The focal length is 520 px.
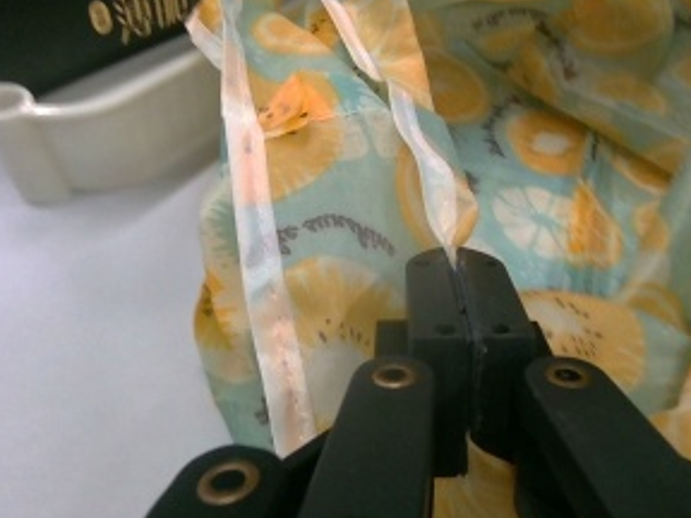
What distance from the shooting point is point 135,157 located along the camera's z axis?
0.189 m

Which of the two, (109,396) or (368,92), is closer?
(368,92)

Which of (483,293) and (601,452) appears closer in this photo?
(601,452)

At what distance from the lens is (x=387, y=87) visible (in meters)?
0.113

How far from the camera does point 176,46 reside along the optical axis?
25.4cm

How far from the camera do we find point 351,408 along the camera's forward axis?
65 mm

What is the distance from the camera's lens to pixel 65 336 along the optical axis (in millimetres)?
161

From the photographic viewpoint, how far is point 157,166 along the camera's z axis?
199 millimetres

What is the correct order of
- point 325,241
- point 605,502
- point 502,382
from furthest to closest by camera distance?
point 325,241
point 502,382
point 605,502

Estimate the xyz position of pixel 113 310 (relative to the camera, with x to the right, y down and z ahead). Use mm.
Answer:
(-70, 16, 168)

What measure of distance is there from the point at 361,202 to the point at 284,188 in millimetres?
15

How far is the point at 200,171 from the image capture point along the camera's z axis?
207 mm

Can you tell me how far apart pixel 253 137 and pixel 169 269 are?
0.296 ft

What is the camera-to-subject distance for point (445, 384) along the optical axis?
7.7cm

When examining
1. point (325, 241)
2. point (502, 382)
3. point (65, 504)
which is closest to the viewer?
point (502, 382)

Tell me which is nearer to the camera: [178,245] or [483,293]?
[483,293]

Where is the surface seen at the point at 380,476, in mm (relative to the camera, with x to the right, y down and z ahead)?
(4, 23, 54)

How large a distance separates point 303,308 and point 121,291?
0.097m

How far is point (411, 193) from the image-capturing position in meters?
0.106

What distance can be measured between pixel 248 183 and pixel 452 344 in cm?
4.9

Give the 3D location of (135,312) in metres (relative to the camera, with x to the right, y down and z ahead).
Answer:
(-0.064, 0.017, 0.168)

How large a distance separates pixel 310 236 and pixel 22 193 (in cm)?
13.4

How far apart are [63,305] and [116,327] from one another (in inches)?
0.72
